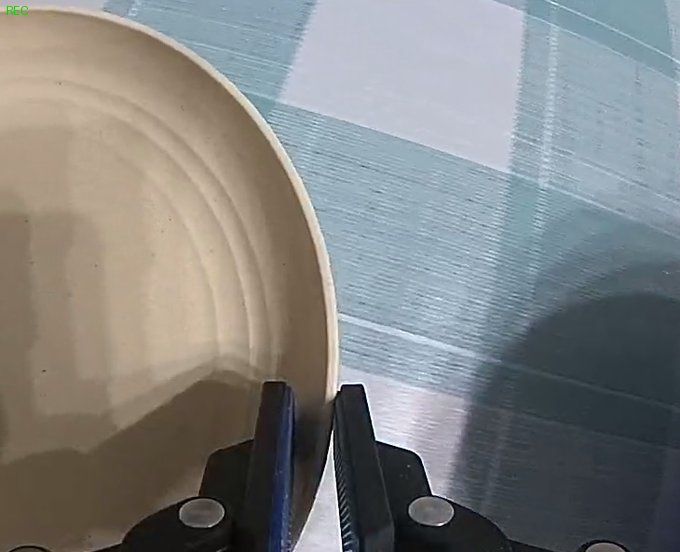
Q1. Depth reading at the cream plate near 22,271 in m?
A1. 0.152

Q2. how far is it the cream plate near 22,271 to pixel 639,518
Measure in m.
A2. 0.204

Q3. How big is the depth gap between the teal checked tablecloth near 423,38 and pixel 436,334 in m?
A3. 0.029

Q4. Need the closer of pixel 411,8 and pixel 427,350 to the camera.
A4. pixel 427,350

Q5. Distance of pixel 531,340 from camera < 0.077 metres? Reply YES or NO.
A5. NO

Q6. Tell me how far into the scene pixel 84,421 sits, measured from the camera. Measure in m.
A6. 0.144

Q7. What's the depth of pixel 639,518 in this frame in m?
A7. 0.150

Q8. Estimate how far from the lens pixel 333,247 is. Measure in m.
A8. 0.161

